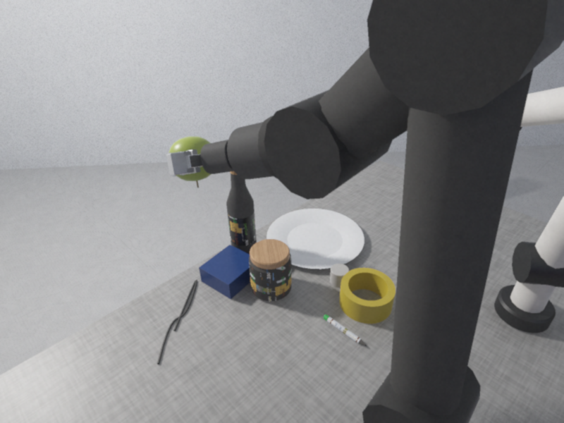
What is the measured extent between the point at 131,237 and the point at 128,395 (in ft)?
6.08

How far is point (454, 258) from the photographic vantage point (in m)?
0.29

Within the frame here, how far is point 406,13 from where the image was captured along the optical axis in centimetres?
21.8

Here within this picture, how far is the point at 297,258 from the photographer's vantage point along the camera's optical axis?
869mm

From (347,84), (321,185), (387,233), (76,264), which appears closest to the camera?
(347,84)

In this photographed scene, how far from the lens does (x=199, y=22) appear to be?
2.61 m

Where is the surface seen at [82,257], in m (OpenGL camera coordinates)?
(-1.142, -0.265, -2.192)

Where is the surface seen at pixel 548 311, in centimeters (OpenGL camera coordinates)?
(48.8, -18.4, -69.9)

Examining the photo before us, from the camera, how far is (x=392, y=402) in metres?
0.40

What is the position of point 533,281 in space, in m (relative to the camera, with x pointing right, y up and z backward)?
(0.429, -0.120, -0.652)

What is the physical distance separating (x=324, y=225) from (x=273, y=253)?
275 mm

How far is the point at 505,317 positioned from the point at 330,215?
0.45 m

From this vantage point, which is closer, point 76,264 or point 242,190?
point 242,190

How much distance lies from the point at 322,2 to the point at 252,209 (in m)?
2.28

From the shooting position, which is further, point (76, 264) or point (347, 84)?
point (76, 264)

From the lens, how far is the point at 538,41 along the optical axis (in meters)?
0.18

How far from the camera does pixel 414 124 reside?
0.882 feet

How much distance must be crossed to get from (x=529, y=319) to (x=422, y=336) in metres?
0.47

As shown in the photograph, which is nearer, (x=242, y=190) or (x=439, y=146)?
(x=439, y=146)

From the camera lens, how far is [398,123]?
0.982 feet

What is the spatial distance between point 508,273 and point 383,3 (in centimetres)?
79.1

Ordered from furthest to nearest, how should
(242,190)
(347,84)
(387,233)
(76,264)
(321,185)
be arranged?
1. (76,264)
2. (387,233)
3. (242,190)
4. (321,185)
5. (347,84)

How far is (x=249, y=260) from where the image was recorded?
0.76 m
